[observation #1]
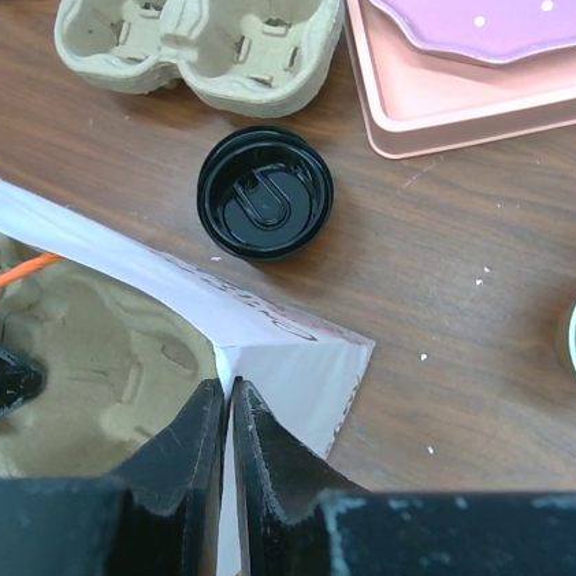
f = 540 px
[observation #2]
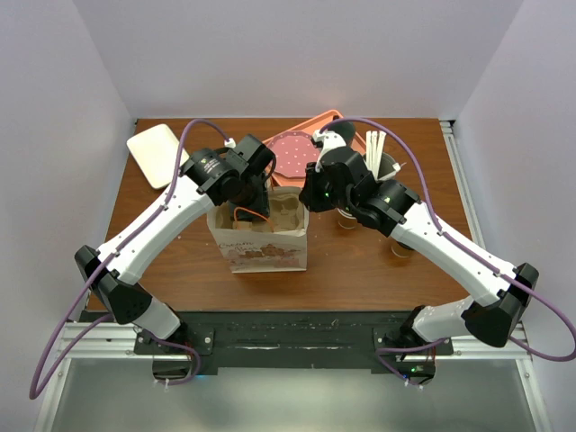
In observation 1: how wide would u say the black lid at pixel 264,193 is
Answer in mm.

90 mm.

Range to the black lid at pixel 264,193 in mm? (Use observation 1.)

371 mm.

